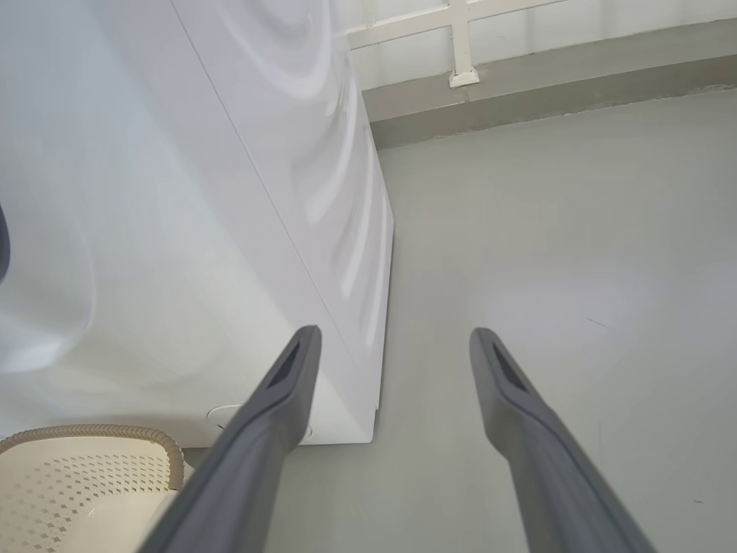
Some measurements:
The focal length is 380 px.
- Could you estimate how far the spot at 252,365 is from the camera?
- About 9.9 in.
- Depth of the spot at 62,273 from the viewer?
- About 8.4 in.
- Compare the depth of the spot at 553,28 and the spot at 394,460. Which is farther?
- The spot at 553,28.
